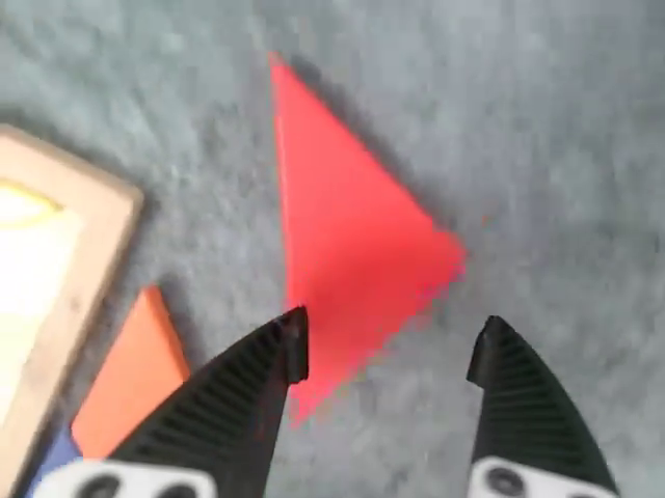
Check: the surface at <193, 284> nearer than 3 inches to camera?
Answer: No.
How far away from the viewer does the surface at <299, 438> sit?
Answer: 5.9 inches.
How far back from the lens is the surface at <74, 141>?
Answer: 4.6 inches.
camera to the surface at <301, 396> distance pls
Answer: 5.7 inches.
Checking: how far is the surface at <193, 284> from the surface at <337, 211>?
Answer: 1.8 inches.
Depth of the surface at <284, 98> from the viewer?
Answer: 4.5 inches.
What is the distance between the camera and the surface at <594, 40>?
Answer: 4.6 inches.
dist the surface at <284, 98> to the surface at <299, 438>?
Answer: 4.1 inches.
